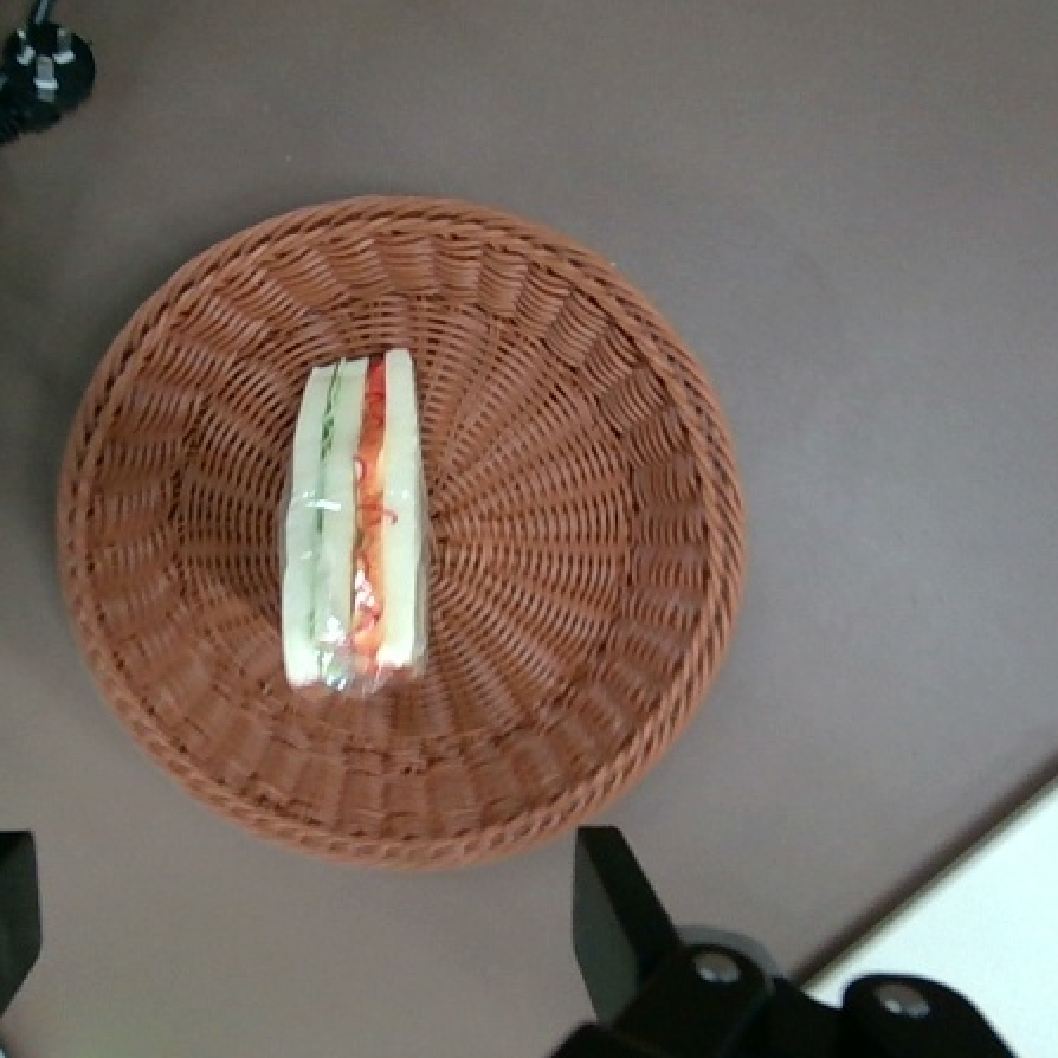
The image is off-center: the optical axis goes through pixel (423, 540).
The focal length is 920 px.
**Output the position of the plug relative to the camera: x, y, z in millimeters, axes x right, y down, z forward.**
(-160, -200, 381)

**Could you estimate the x, y, z coordinates of the sandwich relative to the camera? I'd like them in millimeters, and the axes are x right, y down, z forward.**
(-27, -7, 352)

